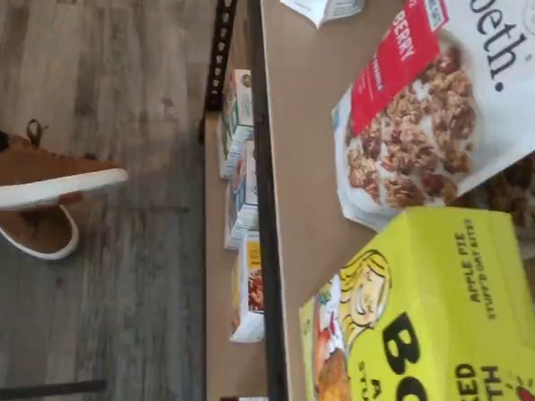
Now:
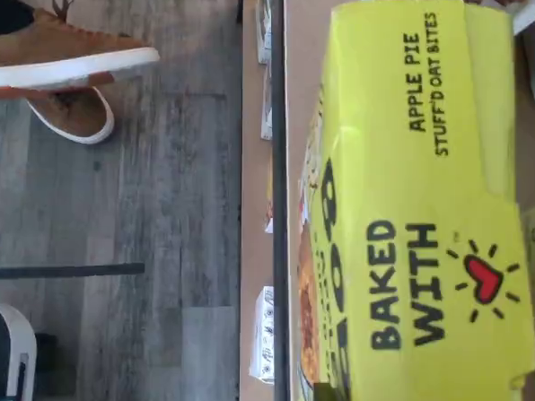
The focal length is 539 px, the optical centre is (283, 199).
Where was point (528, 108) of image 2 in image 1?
hidden
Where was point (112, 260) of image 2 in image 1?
[73, 378]
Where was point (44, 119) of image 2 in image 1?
[9, 238]
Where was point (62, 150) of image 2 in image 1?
[25, 267]
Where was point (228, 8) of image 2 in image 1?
[190, 129]
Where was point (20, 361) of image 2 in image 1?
out of view
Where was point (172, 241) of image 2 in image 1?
[135, 355]
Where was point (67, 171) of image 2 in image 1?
[30, 288]
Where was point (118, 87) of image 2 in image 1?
[83, 204]
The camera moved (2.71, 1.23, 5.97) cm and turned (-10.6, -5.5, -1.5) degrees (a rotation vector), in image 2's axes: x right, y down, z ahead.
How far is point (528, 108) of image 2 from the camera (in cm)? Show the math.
Same point in image 1: hidden, so can't triangulate
Estimated depth ≈ 32.3 cm
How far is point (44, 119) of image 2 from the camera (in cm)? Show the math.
Same point in image 1: (9, 238)
Lens distortion: small
Corrected for the turn = (9, 238) rotated by (10.6, 5.5, 1.5) degrees = (71, 132)
Parallax in x = 71 - 44 = 27 px
Pixels from centre = 71 - 283 = -212 px
Depth = (focal length × move right - pixels from centre × move ahead) / parallax = (539 × 2.71 - (-212) × 5.97) / 27 = (1460.69 - (-1265.64)) / 27 = 2726.33 / 27 = 101.0 cm
